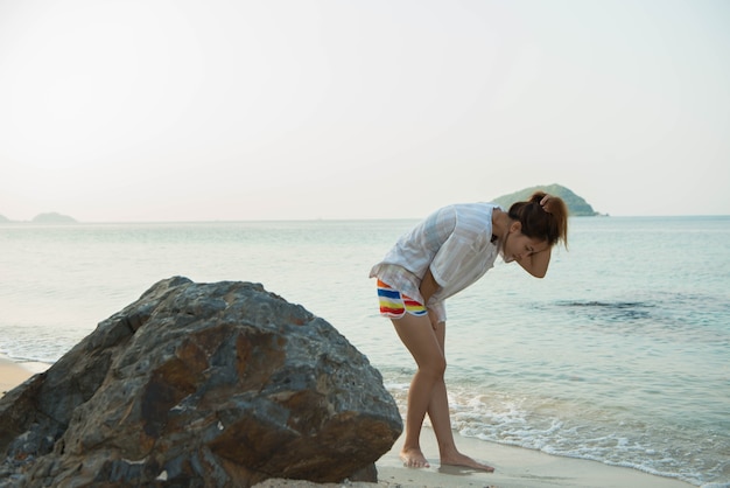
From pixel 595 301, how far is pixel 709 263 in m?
12.3

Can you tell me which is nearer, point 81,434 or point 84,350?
point 81,434

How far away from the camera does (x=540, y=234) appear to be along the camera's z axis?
4207 mm

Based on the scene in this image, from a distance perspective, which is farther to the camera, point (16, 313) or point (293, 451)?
point (16, 313)

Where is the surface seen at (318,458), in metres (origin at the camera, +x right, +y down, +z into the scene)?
(-0.19, 0.90, 3.15)

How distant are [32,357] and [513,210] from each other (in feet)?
22.1

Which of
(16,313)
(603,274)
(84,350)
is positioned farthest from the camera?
(603,274)

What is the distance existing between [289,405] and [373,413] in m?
0.39

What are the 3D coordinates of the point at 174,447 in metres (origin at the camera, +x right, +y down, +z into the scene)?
(-0.73, 0.78, 2.84)

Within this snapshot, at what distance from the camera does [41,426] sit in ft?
10.9

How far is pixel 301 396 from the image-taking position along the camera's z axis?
300 centimetres

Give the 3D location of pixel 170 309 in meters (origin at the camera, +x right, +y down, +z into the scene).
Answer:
(-0.84, 0.29, 3.23)

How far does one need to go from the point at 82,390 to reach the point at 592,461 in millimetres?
3389

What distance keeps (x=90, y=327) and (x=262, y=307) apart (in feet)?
29.8

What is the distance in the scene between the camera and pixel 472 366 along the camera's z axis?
829 cm

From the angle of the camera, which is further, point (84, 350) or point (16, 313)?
point (16, 313)

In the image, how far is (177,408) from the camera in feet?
9.52

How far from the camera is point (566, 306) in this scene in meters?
14.4

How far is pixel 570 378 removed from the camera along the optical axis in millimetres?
7734

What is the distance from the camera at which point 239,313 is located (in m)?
3.12

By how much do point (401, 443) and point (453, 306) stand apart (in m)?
9.17

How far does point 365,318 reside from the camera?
12.1 metres

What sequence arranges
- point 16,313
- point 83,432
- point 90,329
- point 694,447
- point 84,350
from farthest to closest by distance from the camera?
point 16,313, point 90,329, point 694,447, point 84,350, point 83,432
